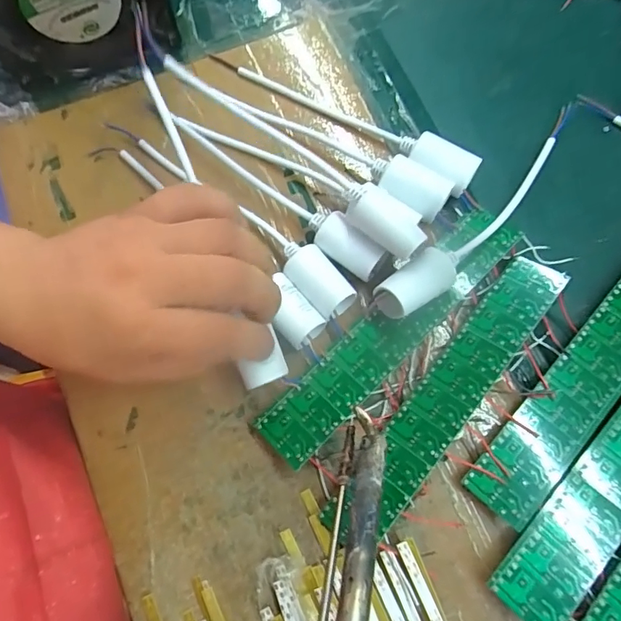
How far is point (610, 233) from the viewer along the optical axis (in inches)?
12.68

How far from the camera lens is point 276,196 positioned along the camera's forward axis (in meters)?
0.315

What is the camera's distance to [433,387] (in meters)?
0.290

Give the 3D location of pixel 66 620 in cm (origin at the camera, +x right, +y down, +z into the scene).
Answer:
(-11.8, 15.0, 23.2)

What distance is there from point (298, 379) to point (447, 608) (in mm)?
153

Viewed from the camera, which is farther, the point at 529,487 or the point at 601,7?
the point at 601,7

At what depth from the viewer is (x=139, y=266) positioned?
0.215 m

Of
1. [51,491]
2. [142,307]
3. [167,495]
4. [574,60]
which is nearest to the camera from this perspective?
[142,307]

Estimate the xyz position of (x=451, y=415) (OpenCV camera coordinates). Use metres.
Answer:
(0.082, 0.061, 0.279)

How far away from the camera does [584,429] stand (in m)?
0.280

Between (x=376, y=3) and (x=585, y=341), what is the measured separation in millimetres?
295

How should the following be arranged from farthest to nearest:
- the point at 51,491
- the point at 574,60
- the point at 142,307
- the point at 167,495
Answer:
1. the point at 574,60
2. the point at 167,495
3. the point at 51,491
4. the point at 142,307

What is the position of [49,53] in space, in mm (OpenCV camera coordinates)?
(-186, -183, 344)

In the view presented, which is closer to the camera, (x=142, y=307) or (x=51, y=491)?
(x=142, y=307)

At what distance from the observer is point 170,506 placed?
28.5cm

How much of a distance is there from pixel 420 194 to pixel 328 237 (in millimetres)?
66

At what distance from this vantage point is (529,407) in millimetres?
286

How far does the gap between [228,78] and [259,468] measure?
10.83 inches

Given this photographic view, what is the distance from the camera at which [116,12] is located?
1.052ft

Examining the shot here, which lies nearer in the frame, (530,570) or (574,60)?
(530,570)

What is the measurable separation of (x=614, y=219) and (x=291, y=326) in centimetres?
23.3

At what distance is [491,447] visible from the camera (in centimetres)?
28.2

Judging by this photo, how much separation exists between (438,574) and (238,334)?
0.182 meters
